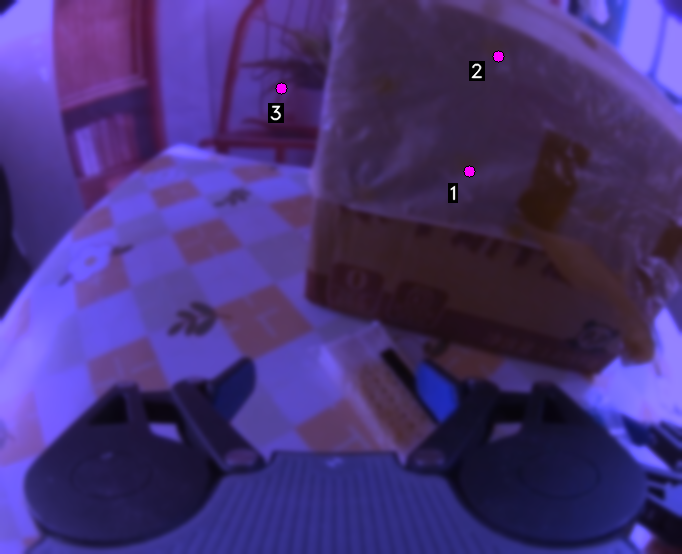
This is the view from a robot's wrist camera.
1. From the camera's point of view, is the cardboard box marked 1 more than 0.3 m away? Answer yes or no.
no
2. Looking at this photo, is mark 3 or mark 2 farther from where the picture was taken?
mark 3
